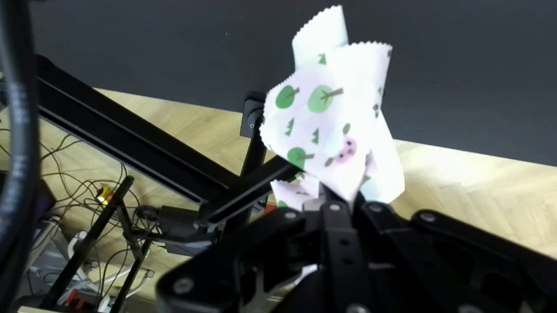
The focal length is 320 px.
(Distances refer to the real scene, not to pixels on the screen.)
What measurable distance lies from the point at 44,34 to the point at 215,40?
0.256 metres

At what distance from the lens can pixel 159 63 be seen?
1.569ft

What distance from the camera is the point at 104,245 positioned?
235.7 cm

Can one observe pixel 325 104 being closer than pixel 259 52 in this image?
Yes

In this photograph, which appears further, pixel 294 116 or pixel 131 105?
pixel 131 105

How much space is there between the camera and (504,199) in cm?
164.7

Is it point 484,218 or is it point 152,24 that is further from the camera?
point 484,218

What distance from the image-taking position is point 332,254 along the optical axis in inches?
3.62

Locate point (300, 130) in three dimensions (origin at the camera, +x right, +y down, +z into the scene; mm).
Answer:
(10, -14, 164)

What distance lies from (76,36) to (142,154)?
0.250m

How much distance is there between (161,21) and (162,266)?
2517 mm

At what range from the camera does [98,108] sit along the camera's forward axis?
33.8 cm

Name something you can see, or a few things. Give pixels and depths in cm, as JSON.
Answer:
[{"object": "white cloth", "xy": [330, 100], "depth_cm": 15.5}]

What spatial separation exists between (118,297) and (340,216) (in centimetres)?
231.6

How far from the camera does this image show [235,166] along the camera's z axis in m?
1.739

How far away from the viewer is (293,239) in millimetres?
118

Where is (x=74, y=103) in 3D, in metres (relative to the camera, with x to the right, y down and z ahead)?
(-0.209, -0.055, 0.326)

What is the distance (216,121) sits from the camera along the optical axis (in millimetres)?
1527
